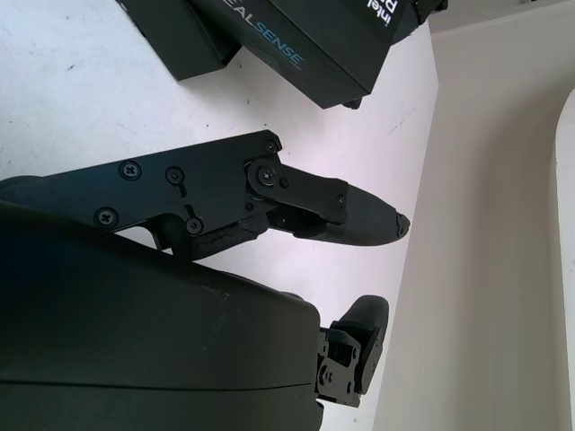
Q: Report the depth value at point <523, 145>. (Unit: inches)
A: 34.2in.
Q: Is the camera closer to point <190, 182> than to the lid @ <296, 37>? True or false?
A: True.
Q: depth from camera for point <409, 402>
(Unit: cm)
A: 71.1cm.
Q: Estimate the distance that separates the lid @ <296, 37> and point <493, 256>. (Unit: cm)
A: 77.4cm.
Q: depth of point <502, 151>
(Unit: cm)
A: 88.4cm.
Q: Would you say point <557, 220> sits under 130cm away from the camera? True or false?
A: True.
